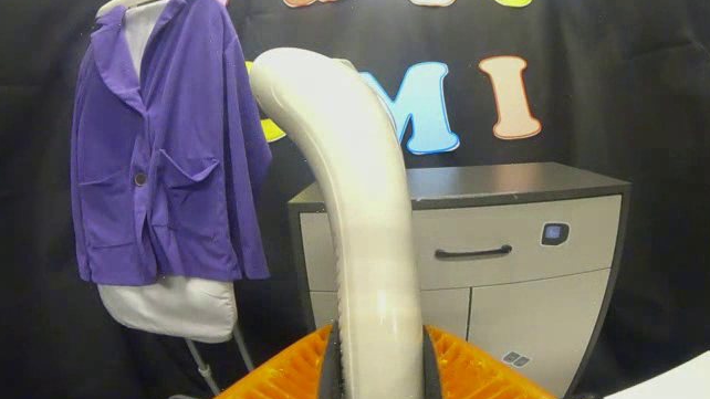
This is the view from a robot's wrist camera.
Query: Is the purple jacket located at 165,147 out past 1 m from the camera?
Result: no
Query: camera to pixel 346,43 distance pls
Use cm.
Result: The camera is 103 cm from pixel 346,43.
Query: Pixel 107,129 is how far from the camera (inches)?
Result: Its depth is about 21 in.
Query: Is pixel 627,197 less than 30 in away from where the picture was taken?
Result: yes
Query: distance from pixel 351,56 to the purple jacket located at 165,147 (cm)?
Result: Roughly 71 cm in a straight line.
